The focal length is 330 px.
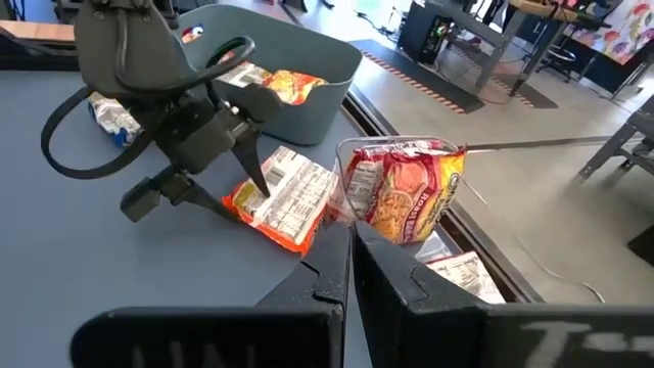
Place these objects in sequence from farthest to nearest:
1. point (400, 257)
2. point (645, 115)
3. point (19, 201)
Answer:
point (645, 115), point (19, 201), point (400, 257)

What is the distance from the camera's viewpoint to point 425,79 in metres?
3.133

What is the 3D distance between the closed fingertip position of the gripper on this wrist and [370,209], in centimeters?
24.4

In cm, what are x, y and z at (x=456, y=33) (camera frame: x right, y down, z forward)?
(137.3, -155.7, 346.0)

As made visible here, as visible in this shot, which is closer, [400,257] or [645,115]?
[400,257]

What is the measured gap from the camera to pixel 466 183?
6.638ft

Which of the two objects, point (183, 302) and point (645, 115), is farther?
point (645, 115)

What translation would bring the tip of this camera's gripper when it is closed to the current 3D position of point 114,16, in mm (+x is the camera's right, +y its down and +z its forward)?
(-146, -125, 103)

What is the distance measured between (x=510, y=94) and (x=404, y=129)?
172.7 centimetres

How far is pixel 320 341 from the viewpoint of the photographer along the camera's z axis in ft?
0.114

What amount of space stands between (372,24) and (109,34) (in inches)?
167.92

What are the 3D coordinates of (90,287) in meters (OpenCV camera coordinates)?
(-0.207, 0.093, 0.291)

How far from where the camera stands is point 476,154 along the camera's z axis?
2316 millimetres

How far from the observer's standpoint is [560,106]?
3404mm

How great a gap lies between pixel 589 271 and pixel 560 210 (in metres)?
0.469

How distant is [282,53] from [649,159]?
289.8cm

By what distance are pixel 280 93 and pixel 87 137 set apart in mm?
260

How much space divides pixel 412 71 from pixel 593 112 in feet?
6.694

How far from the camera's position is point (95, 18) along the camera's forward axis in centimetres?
20.8

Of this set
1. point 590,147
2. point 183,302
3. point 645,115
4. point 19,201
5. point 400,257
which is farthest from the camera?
point 590,147

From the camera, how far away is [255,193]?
37.9 centimetres

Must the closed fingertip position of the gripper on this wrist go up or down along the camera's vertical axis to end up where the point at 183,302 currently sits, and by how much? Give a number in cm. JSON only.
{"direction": "down", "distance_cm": 9.1}

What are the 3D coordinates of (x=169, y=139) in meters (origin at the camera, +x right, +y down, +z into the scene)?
(-0.127, -0.035, 0.271)

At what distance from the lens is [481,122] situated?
2704 millimetres

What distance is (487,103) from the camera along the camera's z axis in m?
3.026

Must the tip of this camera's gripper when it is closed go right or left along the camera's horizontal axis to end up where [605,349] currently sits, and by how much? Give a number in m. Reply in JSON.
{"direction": "right", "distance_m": 0.019}

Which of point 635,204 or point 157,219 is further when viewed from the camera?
point 635,204
